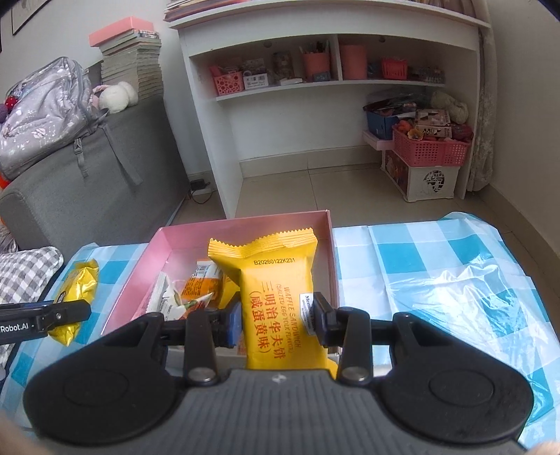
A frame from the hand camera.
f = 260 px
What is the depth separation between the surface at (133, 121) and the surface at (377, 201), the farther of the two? 26.0 cm.
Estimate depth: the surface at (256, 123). 111.0 cm.
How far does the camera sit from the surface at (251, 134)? 114.7 cm.
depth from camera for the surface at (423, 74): 78.0 cm.
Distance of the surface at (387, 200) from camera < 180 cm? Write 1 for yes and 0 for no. 1
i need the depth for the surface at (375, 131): 103.6 cm.
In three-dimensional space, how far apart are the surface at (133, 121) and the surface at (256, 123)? 56.9 cm.
